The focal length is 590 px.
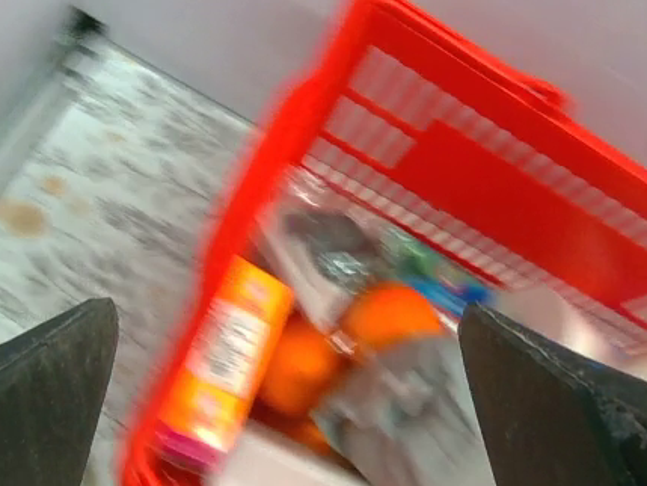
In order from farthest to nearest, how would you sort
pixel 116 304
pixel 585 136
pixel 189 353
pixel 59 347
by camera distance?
1. pixel 116 304
2. pixel 585 136
3. pixel 189 353
4. pixel 59 347

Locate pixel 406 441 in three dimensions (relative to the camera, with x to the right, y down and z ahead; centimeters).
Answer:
(4.9, 11.9, 35.5)

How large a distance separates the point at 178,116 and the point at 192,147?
3.3cm

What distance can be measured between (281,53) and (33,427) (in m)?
0.45

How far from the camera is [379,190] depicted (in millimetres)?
492

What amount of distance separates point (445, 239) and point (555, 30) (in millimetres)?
185

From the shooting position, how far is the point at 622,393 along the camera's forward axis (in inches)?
3.51

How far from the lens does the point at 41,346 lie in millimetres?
105

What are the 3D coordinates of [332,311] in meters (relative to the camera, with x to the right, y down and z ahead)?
(0.006, 0.049, 0.426)

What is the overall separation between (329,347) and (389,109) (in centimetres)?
17.5

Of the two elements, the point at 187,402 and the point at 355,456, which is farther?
the point at 355,456

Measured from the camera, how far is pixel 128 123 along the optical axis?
0.53 m

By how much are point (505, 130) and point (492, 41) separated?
0.260 feet

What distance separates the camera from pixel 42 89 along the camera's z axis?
1.682 ft

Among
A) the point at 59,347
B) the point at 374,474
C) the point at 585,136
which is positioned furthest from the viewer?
the point at 585,136

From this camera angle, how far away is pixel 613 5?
1.299 ft

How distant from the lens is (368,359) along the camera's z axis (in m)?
0.40

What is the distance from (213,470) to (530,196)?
0.980ft

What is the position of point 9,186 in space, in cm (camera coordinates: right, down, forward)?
(-25.5, -4.6, 46.7)

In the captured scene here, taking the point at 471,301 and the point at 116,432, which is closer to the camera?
the point at 116,432

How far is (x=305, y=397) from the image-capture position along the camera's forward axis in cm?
40.6

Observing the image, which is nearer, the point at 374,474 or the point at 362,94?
the point at 374,474

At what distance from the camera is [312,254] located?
443 millimetres
